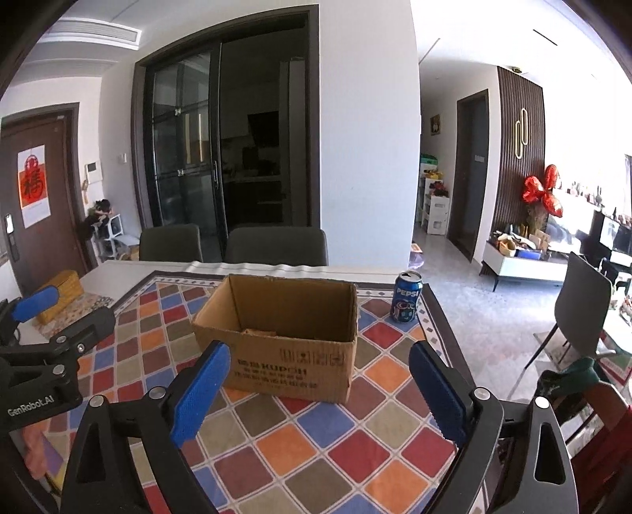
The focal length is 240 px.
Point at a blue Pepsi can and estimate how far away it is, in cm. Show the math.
Pixel: (409, 284)
Endpoints: (399, 322), (412, 270)
Apparent span = √((412 − 399)² + (322 − 270)²) = 54 px
Physical span ≈ 12.1 cm
Depth = focal length × physical span ÷ apparent span = 240 × 12.1 ÷ 54 = 53.8 cm
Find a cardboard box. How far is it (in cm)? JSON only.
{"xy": [306, 361], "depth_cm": 30.3}
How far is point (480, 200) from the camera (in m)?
2.42
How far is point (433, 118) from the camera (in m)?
3.26
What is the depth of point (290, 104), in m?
1.35
